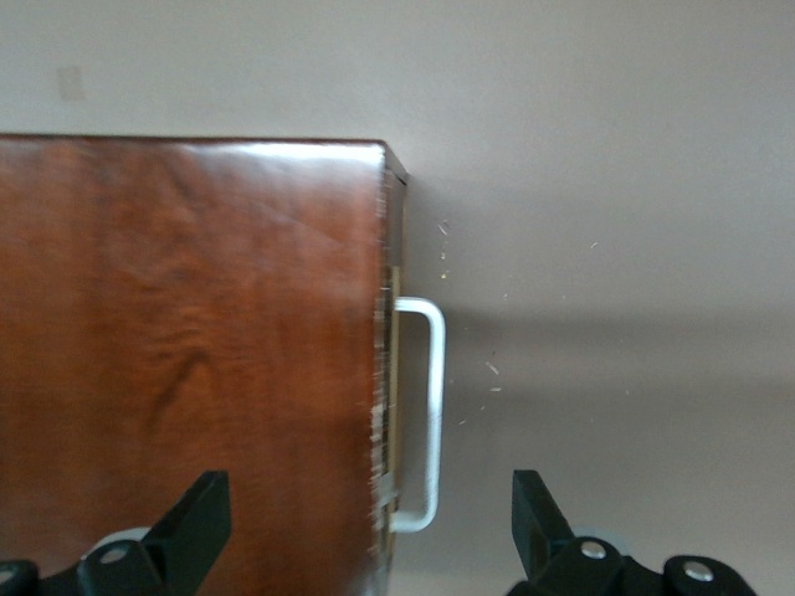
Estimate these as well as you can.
Q1. How much should the hand move in the plane at right angles to the fingers to point right at the wooden box at (188, 361)? [inches]
A1. left by 4, up by 1

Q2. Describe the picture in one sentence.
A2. Two black gripper fingers reach toward a glossy reddish-brown wooden box or cabinet with a pale metal handle, against a plain grey surface with small specks of debris.

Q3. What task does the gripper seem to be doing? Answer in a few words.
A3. Probably reaching for the handle

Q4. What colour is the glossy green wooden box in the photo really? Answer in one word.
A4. Brown

